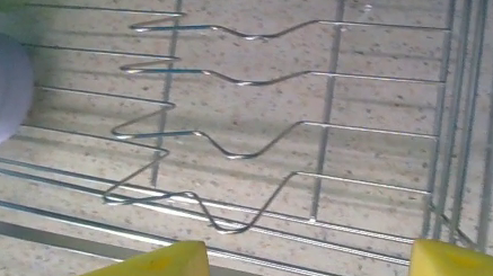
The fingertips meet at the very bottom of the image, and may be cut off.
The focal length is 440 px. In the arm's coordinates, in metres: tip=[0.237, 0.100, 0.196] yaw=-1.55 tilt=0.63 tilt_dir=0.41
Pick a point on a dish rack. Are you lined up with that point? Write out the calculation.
Dish rack: pixel (266, 54)
Where the gripper would land if lowered straight down: (387, 187)
Gap right in the picture ≈ -0.078 m
Gap up in the picture ≈ 0.089 m
Picture right, in the arm's axes = (cos(yaw), sin(yaw)) = (cos(-1.55), sin(-1.55)) = (0.021, -1.000)
Picture up, in the arm's axes = (-sin(yaw), cos(yaw)) = (1.000, 0.021)
Move = gap right × picture right + gap up × picture up = -0.078 × (0.021, -1.000) + 0.089 × (1.000, 0.021) = (0.087, 0.080) m
New position = tip + move = (0.237, 0.100) + (0.087, 0.080) = (0.324, 0.180) m
Distance to move = √(0.087² + 0.080²) = 0.118 m
Lined up (within 0.02 m)? 0.118 ≥ 0.02, so no
